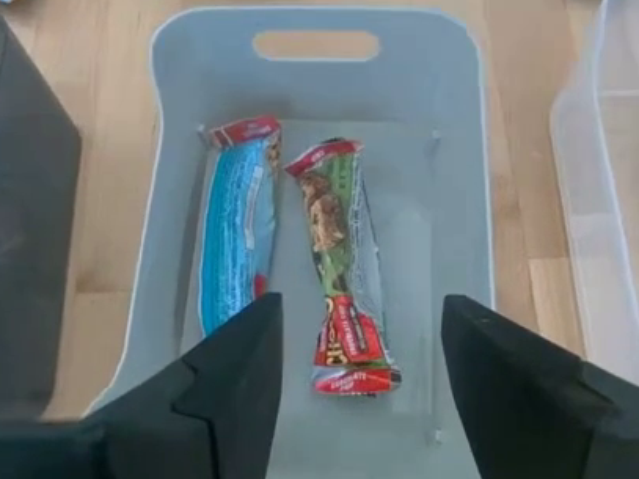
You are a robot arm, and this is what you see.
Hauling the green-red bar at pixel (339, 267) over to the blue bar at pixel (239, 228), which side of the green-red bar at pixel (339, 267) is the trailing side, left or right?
right

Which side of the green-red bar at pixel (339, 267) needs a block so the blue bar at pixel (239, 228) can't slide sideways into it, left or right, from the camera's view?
left

